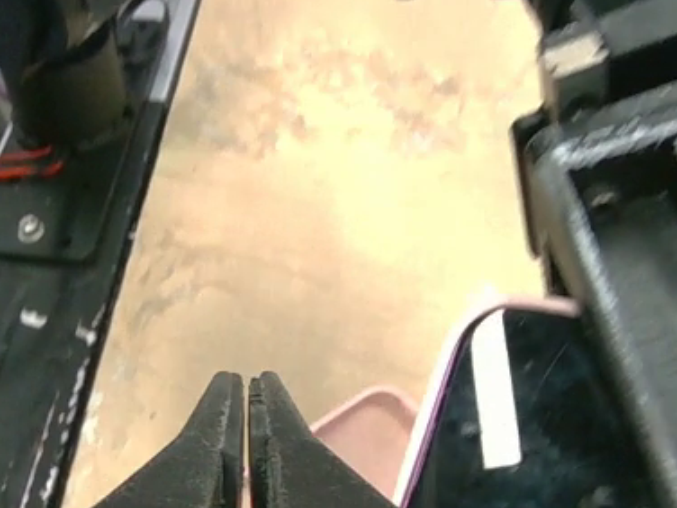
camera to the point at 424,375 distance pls Around 36.1 cm.
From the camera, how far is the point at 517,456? Around 14.4 cm.
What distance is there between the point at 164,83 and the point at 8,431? Around 24.3 cm.
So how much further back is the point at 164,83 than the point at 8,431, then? Around 15.6 cm.
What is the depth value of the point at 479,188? Around 43.8 cm.
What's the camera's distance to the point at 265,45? Around 50.9 cm.
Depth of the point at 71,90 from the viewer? Around 39.1 cm.
